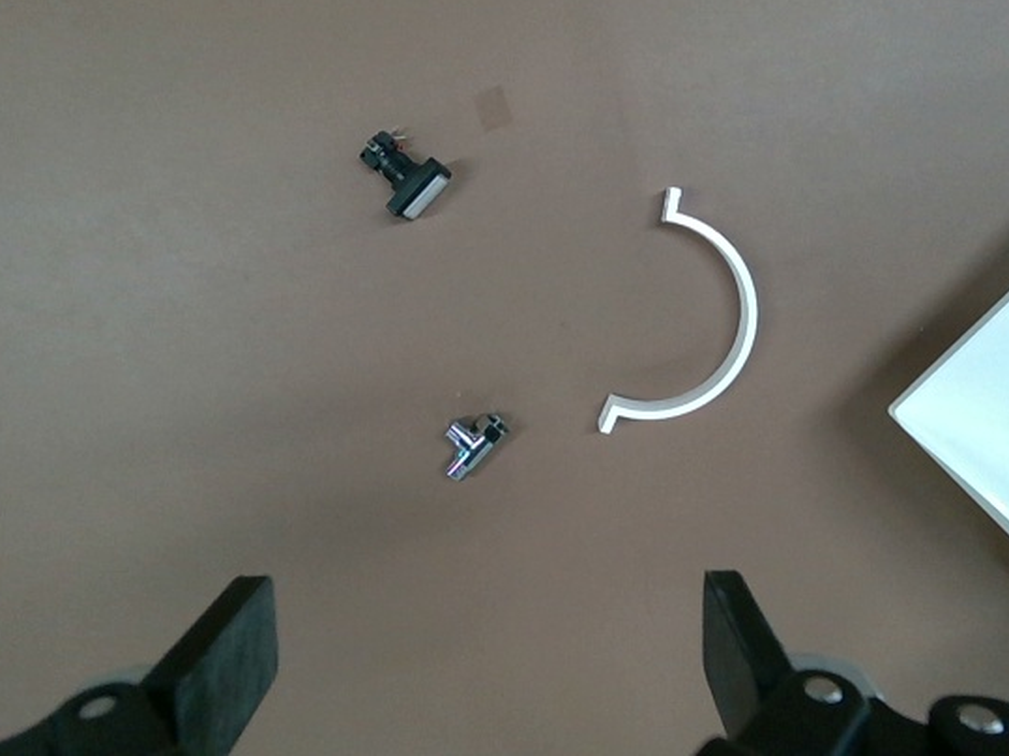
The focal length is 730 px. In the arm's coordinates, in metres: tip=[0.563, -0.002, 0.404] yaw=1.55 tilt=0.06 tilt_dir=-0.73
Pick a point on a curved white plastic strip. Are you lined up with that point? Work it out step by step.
Curved white plastic strip: at (618, 408)
Where the gripper would land: (546, 325)
Error right in the picture ≈ 0.054 m
Error up in the picture ≈ -0.064 m
Picture right, in the arm's axes = (cos(yaw), sin(yaw)) = (cos(1.55), sin(1.55)) = (0.021, 1.000)
Picture up, in the arm's axes = (-sin(yaw), cos(yaw)) = (-1.000, 0.021)
Move = error right · picture right + error up · picture up = 0.054 · (0.021, 1.000) + (-0.064) · (-1.000, 0.021) = (0.065, 0.053) m
New position = tip + move = (0.563, -0.002) + (0.065, 0.053) = (0.628, 0.051) m
Length of the move = √(0.065² + 0.053²) = 0.084 m
Lined up (within 0.02 m)? 0.084 ≥ 0.02, so no
